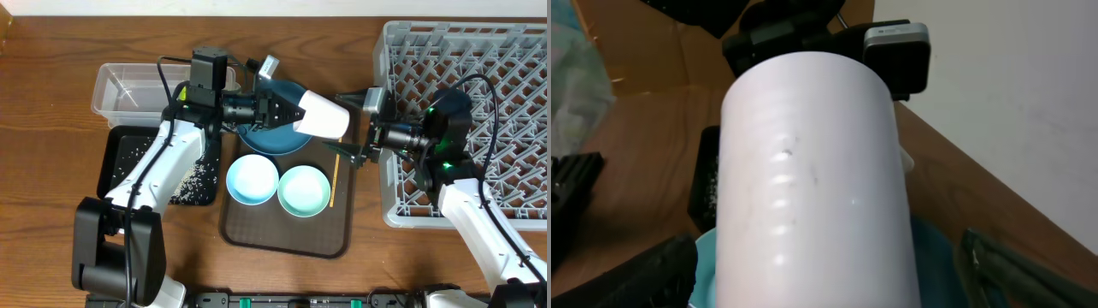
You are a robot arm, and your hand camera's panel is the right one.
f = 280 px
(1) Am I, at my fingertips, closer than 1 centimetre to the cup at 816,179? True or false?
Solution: False
